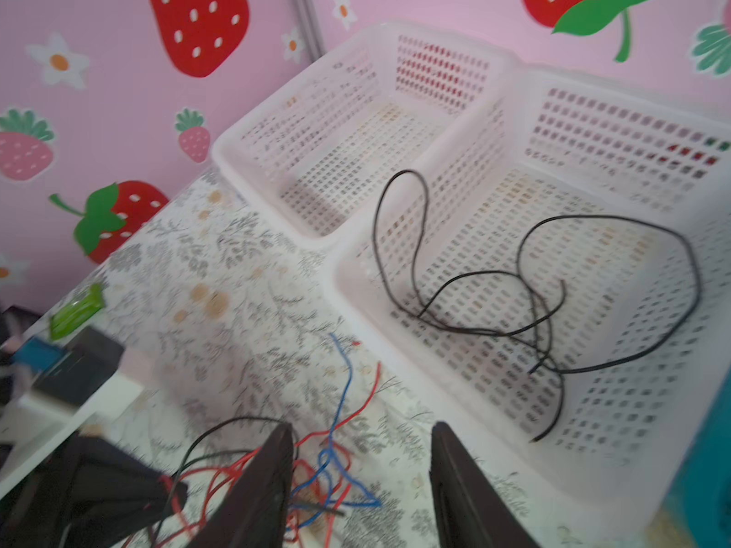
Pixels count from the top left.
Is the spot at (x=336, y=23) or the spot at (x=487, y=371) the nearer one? the spot at (x=487, y=371)
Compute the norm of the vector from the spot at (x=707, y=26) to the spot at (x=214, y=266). Straight line: 622 millimeters.
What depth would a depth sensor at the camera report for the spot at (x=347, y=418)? About 320 millimeters from the camera.
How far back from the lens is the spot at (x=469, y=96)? Depth: 436 millimeters.
